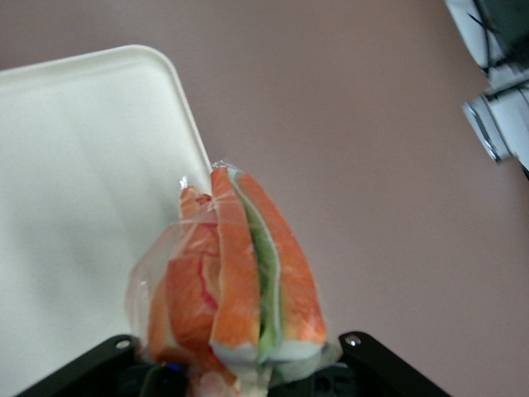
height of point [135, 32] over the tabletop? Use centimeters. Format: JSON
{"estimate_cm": 0.0}

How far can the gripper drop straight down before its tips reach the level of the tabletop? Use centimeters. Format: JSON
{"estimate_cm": 13.9}

